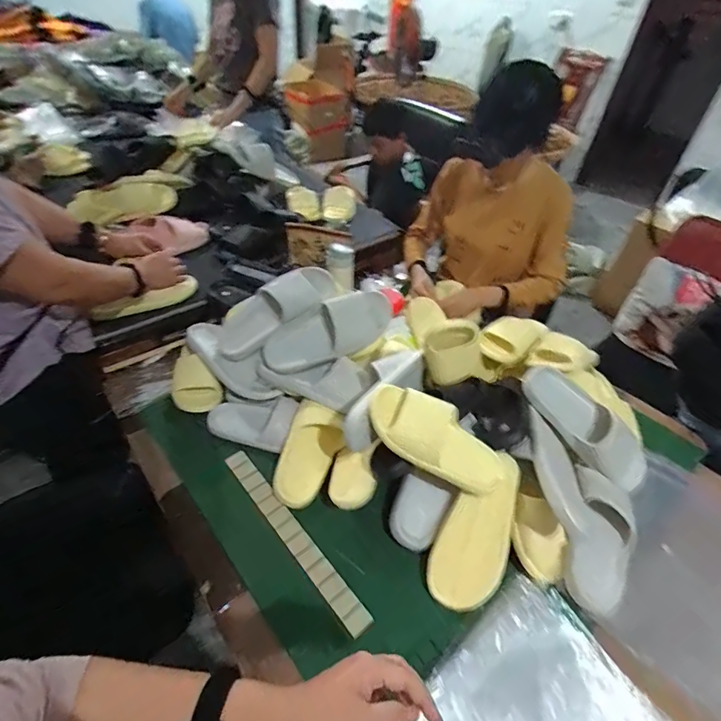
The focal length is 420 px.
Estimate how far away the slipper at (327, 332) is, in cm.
86.6
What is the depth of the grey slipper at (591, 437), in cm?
78.4
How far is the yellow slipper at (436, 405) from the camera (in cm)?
67.5
